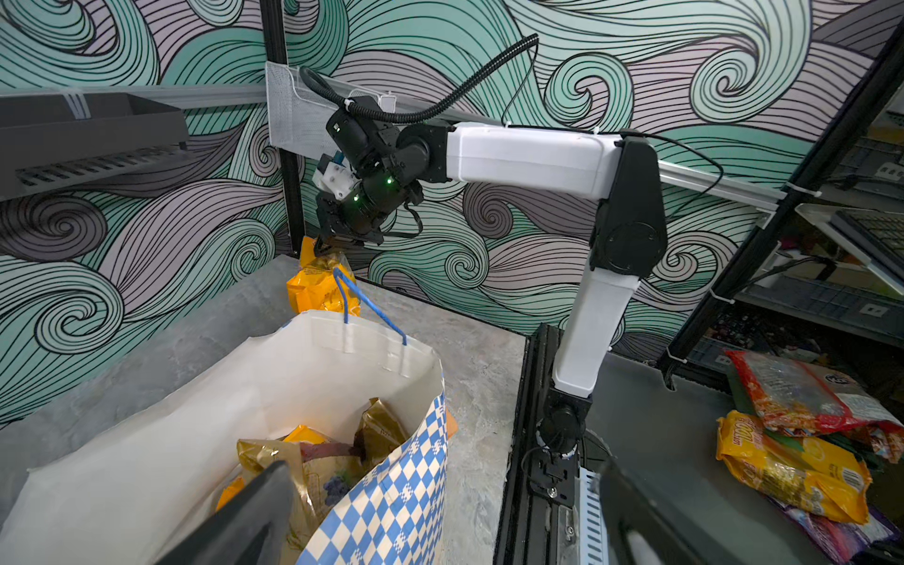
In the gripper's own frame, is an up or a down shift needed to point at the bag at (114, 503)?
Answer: It's down in the gripper's frame.
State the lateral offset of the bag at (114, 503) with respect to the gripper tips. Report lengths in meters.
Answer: That's 0.262 m to the left.
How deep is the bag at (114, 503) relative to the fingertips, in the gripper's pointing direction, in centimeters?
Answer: 9.6 cm ahead.
